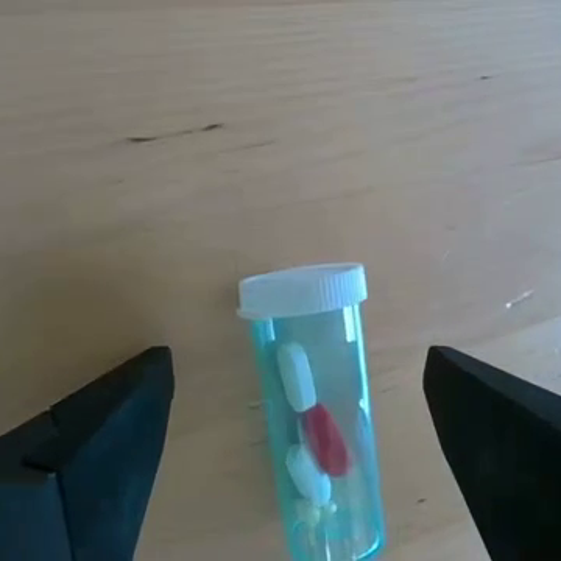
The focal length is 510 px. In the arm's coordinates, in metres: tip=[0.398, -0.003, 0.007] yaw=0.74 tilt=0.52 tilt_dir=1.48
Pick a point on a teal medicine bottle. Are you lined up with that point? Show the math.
Teal medicine bottle: at (312, 419)
Going straight down, the gripper lands at: (294, 373)
Error right in the image ≈ 0.005 m
Error up in the image ≈ -0.011 m
Image right, in the arm's axes = (cos(yaw), sin(yaw)) = (cos(0.74), sin(0.74)) = (0.738, 0.674)
Image up, in the arm's axes = (-sin(yaw), cos(yaw)) = (-0.674, 0.738)
Move = error right * image right + error up * image up = 0.005 * (0.738, 0.674) + (-0.011) * (-0.674, 0.738) = (0.011, -0.005) m
Goal = tip + move = (0.398, -0.003) + (0.011, -0.005) = (0.409, -0.008) m
Length of the move = sqrt(0.011^2 + (-0.005)^2) = 0.012 m
Lined up (within 0.02 m)? 0.012 < 0.02, so yes
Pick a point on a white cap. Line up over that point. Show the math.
White cap: at (301, 292)
Going straight down, the gripper lands at: (294, 373)
Error right in the image ≈ -0.002 m
Error up in the image ≈ 0.018 m
Image right, in the arm's axes = (cos(yaw), sin(yaw)) = (cos(0.74), sin(0.74)) = (0.738, 0.674)
Image up, in the arm's axes = (-sin(yaw), cos(yaw)) = (-0.674, 0.738)
Move = error right * image right + error up * image up = -0.002 * (0.738, 0.674) + 0.018 * (-0.674, 0.738) = (-0.014, 0.012) m
Goal = tip + move = (0.398, -0.003) + (-0.014, 0.012) = (0.384, 0.009) m
Length of the move = sqrt((-0.014)^2 + 0.012^2) = 0.018 m
Lined up to begin with (within 0.02 m)? 0.018 < 0.02, so yes
